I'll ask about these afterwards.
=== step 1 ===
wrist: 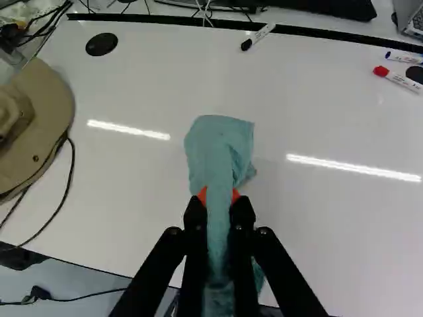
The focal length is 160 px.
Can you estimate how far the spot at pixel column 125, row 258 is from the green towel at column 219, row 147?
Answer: The distance is about 26 centimetres.
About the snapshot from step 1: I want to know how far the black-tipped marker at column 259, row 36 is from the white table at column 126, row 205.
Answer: Estimated: 50 centimetres.
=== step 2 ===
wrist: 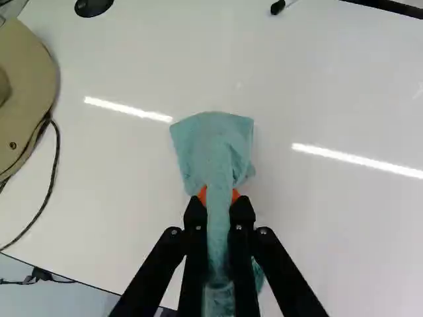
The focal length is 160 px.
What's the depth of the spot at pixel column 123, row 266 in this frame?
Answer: The spot at pixel column 123, row 266 sits about 22 centimetres away.
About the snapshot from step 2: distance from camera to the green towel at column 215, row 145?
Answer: 14 centimetres, roughly.
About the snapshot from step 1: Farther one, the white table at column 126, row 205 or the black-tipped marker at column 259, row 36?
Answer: The black-tipped marker is further.
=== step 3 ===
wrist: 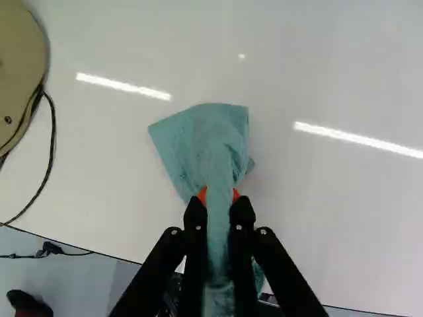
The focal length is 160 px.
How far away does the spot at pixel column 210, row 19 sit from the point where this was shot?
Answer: About 25 centimetres from the camera.
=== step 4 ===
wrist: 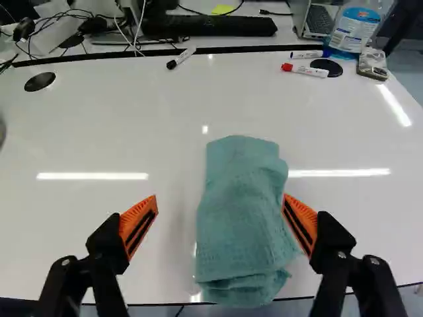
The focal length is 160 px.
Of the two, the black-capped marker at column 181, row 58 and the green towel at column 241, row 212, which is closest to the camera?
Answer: The green towel is nearer the lens.
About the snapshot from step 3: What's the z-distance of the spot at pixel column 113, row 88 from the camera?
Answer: The depth is 25 centimetres.
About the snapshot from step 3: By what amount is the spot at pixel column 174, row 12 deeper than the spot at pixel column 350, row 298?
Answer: About 4 centimetres further away.
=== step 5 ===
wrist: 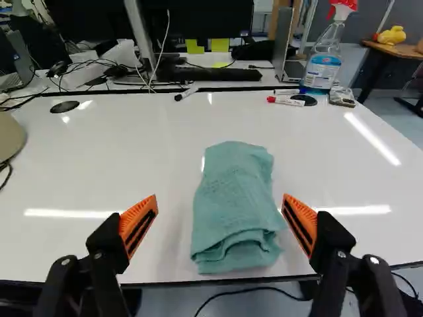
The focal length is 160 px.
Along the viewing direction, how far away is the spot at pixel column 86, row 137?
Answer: 41 centimetres.
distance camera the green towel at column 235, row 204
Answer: Its depth is about 21 centimetres.
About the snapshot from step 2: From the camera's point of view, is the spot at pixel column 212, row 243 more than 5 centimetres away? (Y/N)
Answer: Y
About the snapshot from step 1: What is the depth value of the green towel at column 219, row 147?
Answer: Somewhere near 15 centimetres.
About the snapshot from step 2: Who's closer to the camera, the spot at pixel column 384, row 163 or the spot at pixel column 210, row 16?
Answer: It's the spot at pixel column 384, row 163.
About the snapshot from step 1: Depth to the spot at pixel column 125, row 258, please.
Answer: Roughly 26 centimetres.
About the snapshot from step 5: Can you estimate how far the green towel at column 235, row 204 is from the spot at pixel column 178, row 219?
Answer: Best guess: 10 centimetres.
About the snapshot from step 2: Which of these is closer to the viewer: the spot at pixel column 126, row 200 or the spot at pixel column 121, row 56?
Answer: It's the spot at pixel column 126, row 200.
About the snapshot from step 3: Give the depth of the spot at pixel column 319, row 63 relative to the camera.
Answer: Roughly 24 centimetres from the viewpoint.
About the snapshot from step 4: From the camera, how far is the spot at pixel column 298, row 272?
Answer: That's 21 centimetres.
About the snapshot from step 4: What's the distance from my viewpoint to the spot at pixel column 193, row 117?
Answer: 36 centimetres.
